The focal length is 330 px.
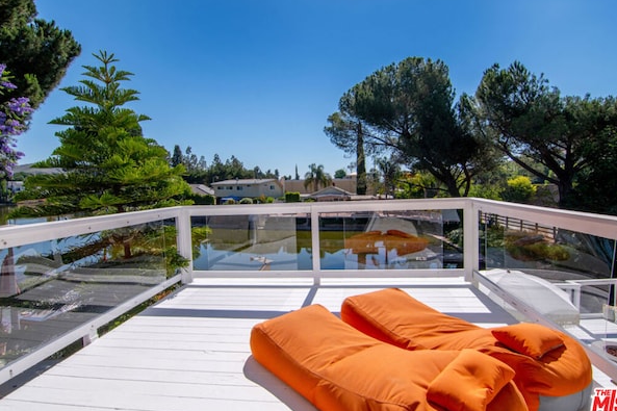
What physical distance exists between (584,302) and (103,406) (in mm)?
2814

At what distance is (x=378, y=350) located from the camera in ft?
5.34

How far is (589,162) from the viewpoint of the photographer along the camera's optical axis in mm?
13457

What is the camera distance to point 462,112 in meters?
16.1

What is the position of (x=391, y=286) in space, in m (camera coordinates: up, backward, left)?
(-0.86, -3.53, -0.88)

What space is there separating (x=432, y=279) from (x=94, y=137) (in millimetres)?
6154

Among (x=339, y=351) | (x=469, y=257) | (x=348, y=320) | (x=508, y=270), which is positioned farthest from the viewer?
(x=469, y=257)

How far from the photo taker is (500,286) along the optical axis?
297cm

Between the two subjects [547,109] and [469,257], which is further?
[547,109]

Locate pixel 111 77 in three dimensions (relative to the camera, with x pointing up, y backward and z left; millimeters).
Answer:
(2415, -6255, 3710)

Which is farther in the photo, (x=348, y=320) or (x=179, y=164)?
(x=179, y=164)

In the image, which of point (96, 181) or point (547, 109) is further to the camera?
point (547, 109)

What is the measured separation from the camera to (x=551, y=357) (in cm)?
147

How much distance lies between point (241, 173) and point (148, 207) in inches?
1977

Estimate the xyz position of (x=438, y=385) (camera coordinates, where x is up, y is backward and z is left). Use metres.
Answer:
(-0.64, -1.19, -0.46)

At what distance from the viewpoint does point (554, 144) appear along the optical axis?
1418cm

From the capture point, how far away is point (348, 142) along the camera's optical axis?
1876 centimetres

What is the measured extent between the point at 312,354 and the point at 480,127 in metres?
16.5

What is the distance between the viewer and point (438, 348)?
1712 millimetres

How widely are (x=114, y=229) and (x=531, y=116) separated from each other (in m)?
15.8

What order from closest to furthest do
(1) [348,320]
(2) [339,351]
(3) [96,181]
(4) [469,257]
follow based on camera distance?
(2) [339,351]
(1) [348,320]
(4) [469,257]
(3) [96,181]

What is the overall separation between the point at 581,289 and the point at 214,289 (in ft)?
10.3

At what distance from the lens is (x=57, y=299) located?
7.47ft
